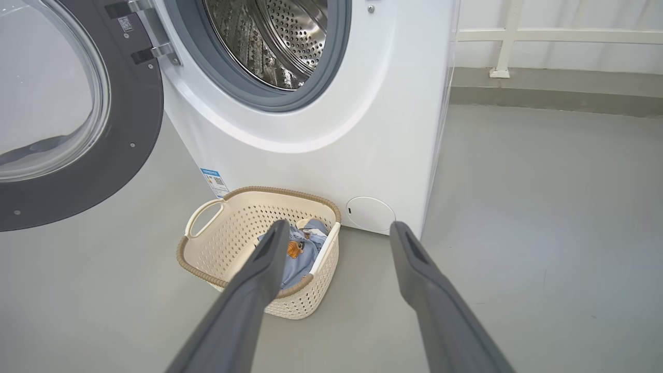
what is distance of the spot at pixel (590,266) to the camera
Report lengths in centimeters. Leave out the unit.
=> 44.5
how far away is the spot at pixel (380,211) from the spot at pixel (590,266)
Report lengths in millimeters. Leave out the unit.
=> 393
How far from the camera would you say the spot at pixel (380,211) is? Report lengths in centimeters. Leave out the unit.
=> 50.3
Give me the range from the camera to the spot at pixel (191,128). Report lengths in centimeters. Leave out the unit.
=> 57.7
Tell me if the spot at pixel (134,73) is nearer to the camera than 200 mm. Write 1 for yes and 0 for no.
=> 0
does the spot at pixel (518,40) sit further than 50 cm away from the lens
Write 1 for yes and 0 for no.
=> 1
